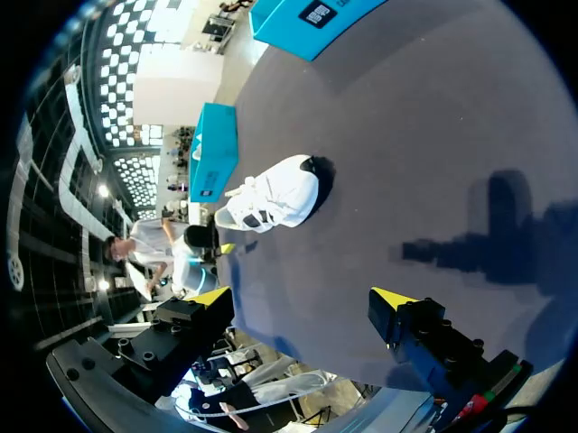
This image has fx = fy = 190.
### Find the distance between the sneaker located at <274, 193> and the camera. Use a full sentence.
The camera sees the sneaker located at <274, 193> at a depth of 30.7 centimetres.

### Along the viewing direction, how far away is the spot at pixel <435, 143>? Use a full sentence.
Along the camera's viewing axis, the spot at pixel <435, 143> is 16.4 centimetres out.

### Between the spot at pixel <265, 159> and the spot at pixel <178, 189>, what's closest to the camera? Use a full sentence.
The nearer to the camera, of the spot at pixel <265, 159> and the spot at pixel <178, 189>, is the spot at pixel <265, 159>.

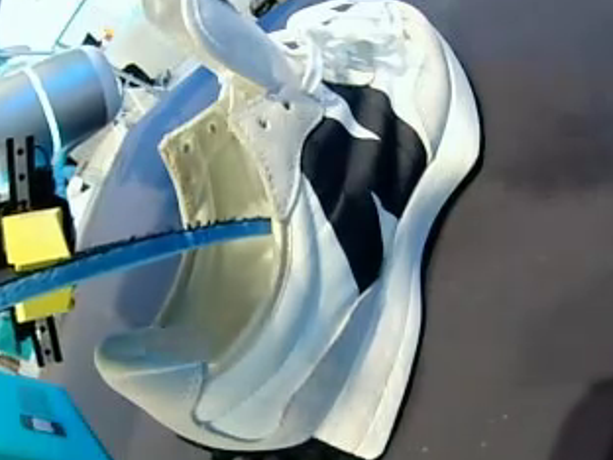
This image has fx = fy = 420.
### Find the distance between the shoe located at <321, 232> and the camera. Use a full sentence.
The camera sees the shoe located at <321, 232> at a depth of 14.9 centimetres.

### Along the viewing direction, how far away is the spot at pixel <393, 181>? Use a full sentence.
Along the camera's viewing axis, the spot at pixel <393, 181> is 17.8 centimetres out.

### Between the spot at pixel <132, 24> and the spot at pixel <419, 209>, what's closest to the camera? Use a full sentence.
The nearer to the camera, of the spot at pixel <132, 24> and the spot at pixel <419, 209>, is the spot at pixel <419, 209>.

